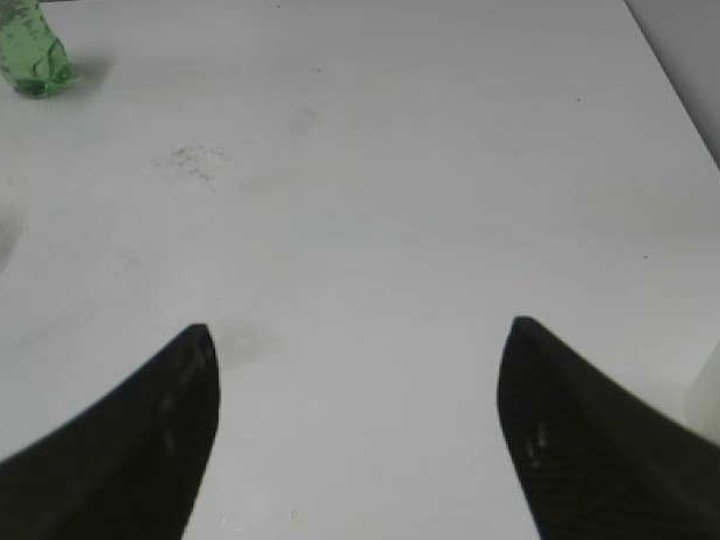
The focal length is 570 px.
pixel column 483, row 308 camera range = 38.4 centimeters
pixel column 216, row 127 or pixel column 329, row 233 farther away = pixel column 216, row 127
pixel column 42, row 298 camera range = 40.5 centimeters
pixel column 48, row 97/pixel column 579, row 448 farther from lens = pixel column 48, row 97
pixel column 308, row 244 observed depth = 42.1 centimeters
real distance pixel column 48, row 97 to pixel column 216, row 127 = 17.3 centimeters
